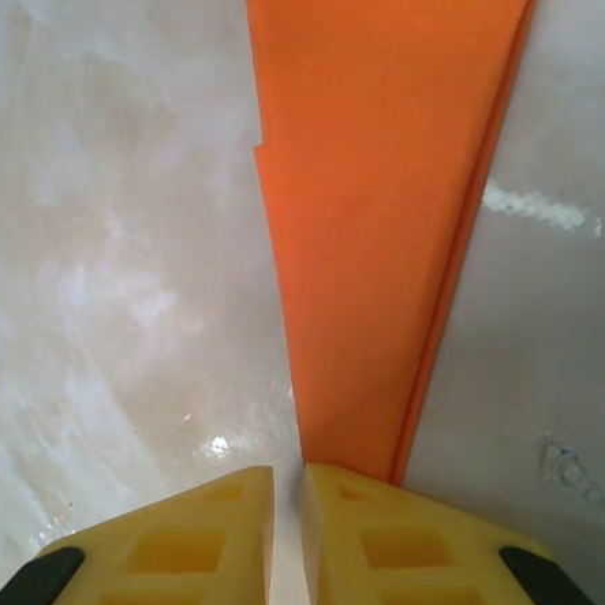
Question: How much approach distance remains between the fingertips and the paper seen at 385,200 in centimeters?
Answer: 0.7 centimetres

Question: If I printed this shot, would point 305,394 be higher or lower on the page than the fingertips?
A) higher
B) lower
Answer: A

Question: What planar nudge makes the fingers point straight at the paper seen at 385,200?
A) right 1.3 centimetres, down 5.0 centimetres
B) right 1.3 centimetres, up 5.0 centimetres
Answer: B

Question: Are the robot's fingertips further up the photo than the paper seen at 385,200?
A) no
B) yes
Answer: A

